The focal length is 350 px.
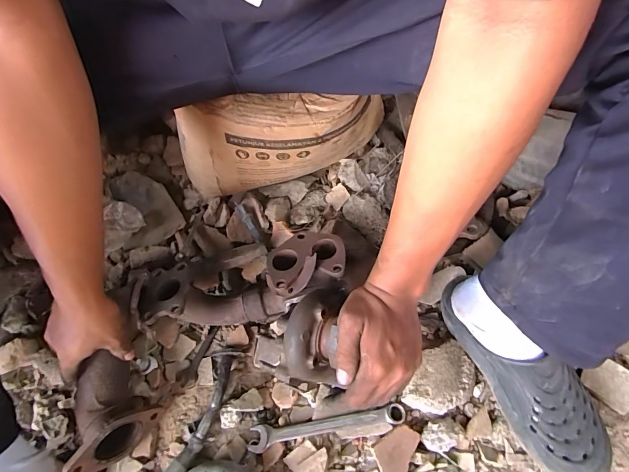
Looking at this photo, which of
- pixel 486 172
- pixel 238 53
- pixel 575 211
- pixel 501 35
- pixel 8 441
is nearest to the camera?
pixel 501 35

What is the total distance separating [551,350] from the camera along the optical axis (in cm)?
36.8

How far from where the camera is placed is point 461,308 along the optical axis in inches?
18.58

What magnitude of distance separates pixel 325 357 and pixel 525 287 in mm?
235

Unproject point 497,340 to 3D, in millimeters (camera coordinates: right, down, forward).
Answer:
(222, 126, 423)

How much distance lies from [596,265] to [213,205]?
0.535 meters

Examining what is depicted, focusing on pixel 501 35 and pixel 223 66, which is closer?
pixel 501 35

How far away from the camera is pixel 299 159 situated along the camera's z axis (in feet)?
1.715

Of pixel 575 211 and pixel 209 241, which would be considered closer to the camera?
pixel 575 211

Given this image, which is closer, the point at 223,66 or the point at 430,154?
the point at 430,154

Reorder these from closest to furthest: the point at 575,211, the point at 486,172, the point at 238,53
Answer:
the point at 486,172, the point at 575,211, the point at 238,53

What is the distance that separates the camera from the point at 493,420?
0.455 meters

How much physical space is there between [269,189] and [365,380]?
386 mm

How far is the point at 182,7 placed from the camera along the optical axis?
26.4 centimetres

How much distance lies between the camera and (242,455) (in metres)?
0.479

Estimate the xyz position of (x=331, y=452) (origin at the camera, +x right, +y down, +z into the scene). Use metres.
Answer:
(0.022, 0.279, 0.459)

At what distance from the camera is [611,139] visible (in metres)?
0.258

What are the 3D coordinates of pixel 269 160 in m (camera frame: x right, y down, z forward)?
(-0.065, -0.110, 0.520)

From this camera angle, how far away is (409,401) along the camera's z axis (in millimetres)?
454

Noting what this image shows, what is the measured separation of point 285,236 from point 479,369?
1.131 feet

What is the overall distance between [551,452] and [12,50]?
0.624 metres

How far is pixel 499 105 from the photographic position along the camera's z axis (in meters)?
0.206

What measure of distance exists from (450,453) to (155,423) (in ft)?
1.302
